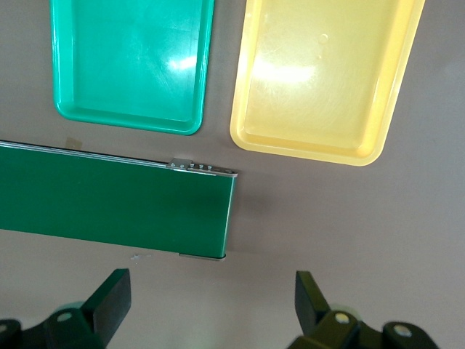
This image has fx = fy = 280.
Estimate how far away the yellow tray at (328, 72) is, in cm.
45.3
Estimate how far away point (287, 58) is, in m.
0.467
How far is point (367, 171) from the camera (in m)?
0.516
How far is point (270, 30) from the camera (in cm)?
45.6
